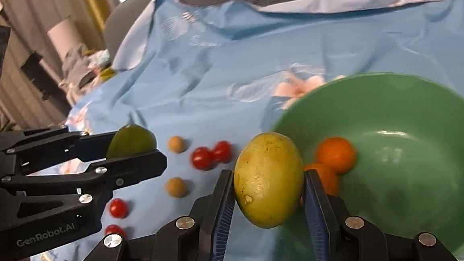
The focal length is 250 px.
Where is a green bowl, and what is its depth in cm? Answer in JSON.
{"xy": [427, 169], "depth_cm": 21.5}
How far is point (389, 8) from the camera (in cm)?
49.5
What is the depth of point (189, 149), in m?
0.348
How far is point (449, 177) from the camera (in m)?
0.194
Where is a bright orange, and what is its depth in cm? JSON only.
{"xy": [336, 153], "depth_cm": 24.0}
